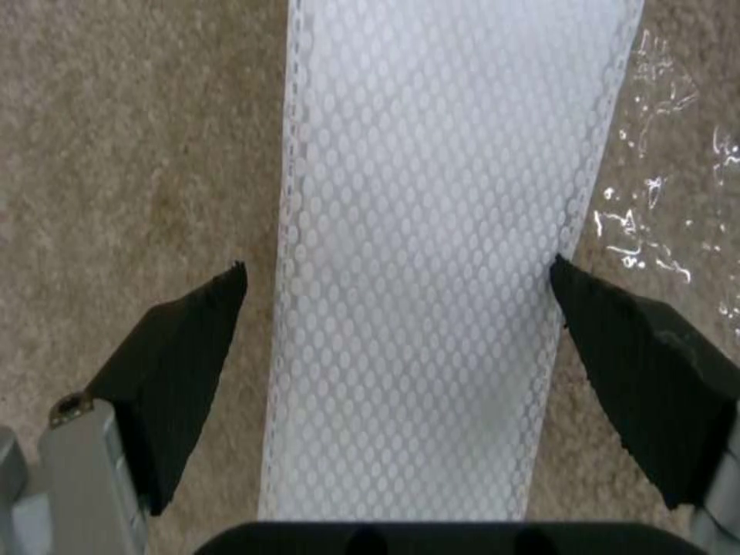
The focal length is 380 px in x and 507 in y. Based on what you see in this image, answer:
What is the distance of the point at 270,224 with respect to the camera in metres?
0.166

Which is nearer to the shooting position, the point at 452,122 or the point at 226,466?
the point at 452,122

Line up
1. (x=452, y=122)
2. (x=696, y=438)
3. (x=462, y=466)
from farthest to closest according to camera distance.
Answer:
(x=462, y=466) → (x=452, y=122) → (x=696, y=438)

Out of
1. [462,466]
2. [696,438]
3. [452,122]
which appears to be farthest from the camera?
[462,466]

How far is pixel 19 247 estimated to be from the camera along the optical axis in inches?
6.92

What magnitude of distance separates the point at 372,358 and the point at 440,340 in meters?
0.027

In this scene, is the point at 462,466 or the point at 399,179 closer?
the point at 399,179

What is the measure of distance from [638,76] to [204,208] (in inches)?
7.24

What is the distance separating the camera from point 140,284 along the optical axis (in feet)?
0.576

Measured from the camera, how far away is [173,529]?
0.182 meters

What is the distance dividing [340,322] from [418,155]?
51mm

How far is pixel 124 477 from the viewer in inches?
2.65

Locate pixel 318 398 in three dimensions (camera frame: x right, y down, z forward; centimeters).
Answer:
(-1.9, 3.4, 14.2)

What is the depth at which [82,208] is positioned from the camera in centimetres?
17.7

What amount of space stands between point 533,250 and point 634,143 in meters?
0.052

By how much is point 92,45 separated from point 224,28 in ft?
0.209

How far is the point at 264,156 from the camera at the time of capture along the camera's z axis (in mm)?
164

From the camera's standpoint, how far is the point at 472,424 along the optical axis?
153 mm

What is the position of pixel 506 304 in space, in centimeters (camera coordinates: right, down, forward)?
(5.3, 0.8, 14.5)

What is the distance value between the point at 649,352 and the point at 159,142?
7.48 inches

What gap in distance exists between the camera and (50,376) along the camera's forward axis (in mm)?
183

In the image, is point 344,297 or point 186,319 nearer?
point 186,319

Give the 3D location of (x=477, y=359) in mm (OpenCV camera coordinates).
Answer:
(43, 24, 148)
